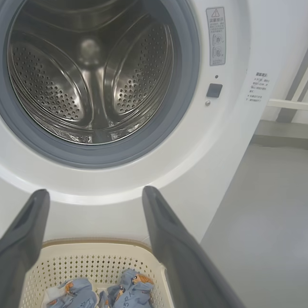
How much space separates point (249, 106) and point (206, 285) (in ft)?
1.387

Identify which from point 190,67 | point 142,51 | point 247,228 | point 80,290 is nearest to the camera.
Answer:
point 190,67

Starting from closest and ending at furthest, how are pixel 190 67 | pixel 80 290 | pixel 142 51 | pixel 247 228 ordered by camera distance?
pixel 190 67 < pixel 80 290 < pixel 142 51 < pixel 247 228

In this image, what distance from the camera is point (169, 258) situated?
0.078 m

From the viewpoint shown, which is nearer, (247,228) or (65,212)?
(65,212)

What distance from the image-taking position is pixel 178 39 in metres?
0.379

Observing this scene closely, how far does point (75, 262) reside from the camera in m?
0.497

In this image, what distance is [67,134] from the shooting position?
447 mm

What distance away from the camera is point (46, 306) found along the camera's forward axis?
0.440 metres

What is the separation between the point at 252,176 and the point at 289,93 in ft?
2.287

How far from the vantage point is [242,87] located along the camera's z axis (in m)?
0.427

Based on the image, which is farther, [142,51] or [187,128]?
[142,51]

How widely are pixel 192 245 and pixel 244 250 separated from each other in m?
0.786

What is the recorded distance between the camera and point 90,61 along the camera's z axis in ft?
2.167

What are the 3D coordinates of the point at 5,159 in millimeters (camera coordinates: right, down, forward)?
(-270, 10, 387)

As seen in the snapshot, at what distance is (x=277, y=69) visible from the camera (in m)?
0.426

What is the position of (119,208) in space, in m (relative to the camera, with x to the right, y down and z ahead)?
(-0.072, 0.116, 0.490)

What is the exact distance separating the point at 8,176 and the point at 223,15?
1.440 feet

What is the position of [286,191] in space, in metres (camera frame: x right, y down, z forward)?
(0.559, 0.166, 1.132)

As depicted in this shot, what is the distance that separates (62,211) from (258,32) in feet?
1.488

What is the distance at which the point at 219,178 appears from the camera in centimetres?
51.2

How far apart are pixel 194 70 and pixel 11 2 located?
280 mm

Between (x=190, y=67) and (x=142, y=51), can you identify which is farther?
(x=142, y=51)
